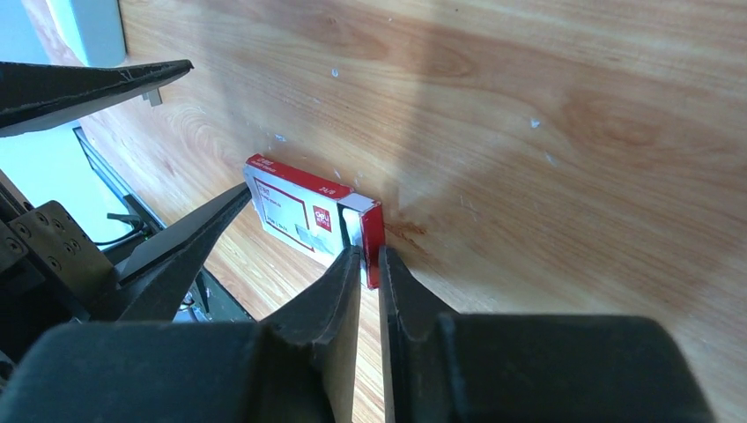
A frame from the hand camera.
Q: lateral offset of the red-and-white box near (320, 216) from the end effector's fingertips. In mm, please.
My estimate is 14 mm left.
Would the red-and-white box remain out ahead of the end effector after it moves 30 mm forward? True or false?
False
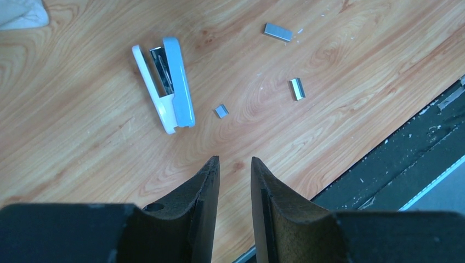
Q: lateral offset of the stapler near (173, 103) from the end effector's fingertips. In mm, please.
My estimate is 71 mm left.
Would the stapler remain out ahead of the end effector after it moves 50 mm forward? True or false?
True
